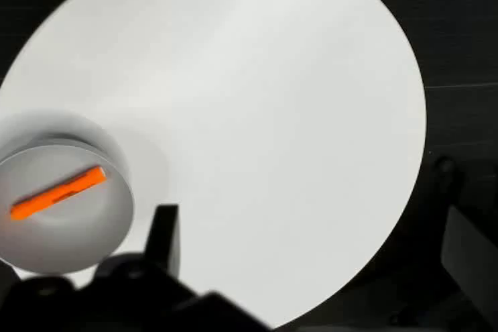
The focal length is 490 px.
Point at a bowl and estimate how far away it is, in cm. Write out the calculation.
Location: (68, 245)
Edges: (24, 151), (83, 269)
Size in pixels = sqrt((83 - 24)^2 + (269 - 151)^2) = 132 px
Physical size ≈ 15.7 cm
Depth = focal length * physical size / size in pixels = 490 * 15.7 / 132 = 58.3 cm
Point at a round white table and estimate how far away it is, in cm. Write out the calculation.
Location: (240, 85)
Edges: (2, 83), (421, 162)
Size in pixels = sqrt((421 - 2)^2 + (162 - 83)^2) = 426 px
Physical size ≈ 58.2 cm
Depth = focal length * physical size / size in pixels = 490 * 58.2 / 426 = 66.9 cm
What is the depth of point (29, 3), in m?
1.181
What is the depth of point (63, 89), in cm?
55.6
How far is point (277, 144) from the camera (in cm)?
66.2
